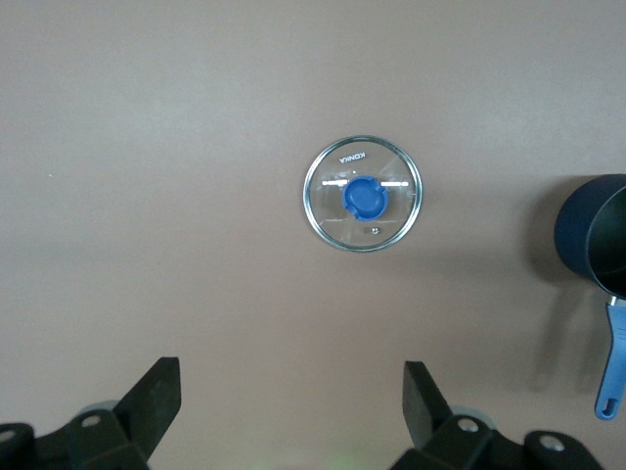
distance from camera to point (432, 90)	53.1 centimetres.
deeper of point (549, 36) and point (46, 266)	Point (46, 266).
closer one (point (123, 261), point (471, 19))	Point (471, 19).
d(point (243, 271), point (432, 90))	38.7 centimetres.
depth at point (309, 15)	51.4 centimetres.
point (243, 271) distance from lens	59.6 centimetres.
